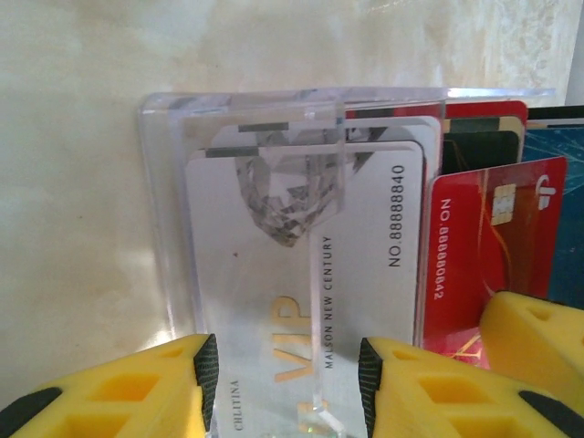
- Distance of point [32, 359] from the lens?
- about 77 mm
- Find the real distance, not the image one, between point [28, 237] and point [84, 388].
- about 33 mm
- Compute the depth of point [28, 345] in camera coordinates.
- about 76 mm
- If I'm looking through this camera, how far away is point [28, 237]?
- about 73 mm
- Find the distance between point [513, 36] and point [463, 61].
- about 107 mm
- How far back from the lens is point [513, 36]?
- about 283 mm
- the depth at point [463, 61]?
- about 219 mm
